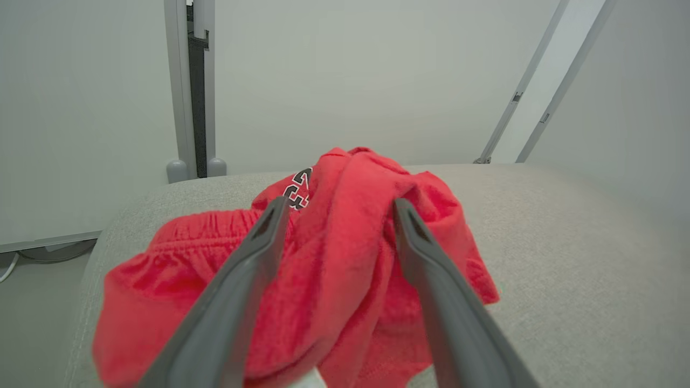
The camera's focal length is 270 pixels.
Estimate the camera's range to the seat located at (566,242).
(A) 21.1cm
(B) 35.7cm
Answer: (B)
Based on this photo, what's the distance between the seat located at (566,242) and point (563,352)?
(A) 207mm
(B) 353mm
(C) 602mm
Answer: (A)
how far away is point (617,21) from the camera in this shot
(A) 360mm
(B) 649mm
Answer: (B)
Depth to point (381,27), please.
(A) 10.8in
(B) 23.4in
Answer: (B)
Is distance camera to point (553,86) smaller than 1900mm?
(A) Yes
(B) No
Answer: (A)
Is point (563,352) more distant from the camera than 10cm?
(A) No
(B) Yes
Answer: (B)
